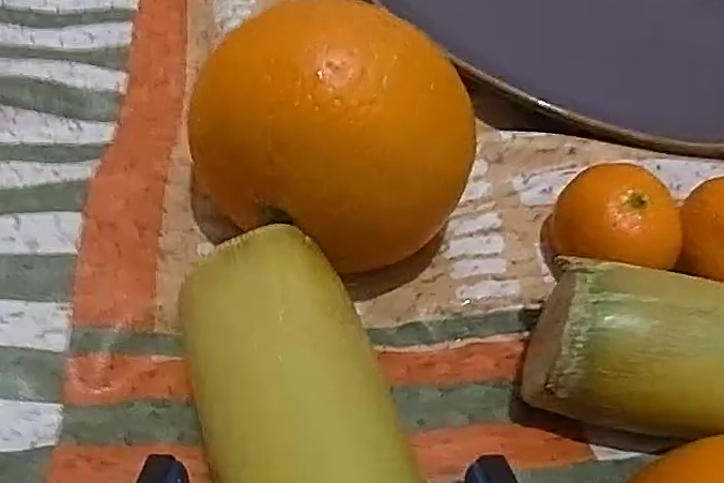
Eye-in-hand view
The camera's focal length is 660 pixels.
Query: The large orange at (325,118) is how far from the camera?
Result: Roughly 0.126 m from the viewpoint.
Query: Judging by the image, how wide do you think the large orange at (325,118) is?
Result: About 0.063 m, judging by the image.
